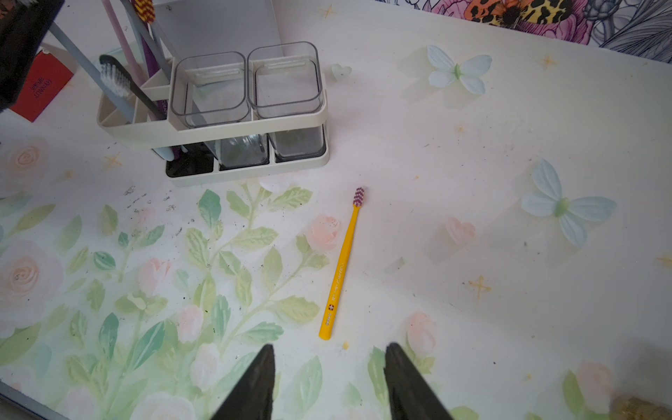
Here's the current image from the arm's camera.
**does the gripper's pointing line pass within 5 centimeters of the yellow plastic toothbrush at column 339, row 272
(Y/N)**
N

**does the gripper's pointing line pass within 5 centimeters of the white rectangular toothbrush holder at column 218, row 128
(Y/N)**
N

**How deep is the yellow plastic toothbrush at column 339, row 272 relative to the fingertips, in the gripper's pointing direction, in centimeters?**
16.8 centimeters

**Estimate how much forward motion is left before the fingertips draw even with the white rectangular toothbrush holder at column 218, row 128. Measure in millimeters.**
197 millimeters

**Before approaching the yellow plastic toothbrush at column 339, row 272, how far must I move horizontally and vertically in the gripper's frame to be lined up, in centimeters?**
1.0 centimeters right / 9.6 centimeters down

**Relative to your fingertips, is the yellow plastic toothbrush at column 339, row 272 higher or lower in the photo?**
higher

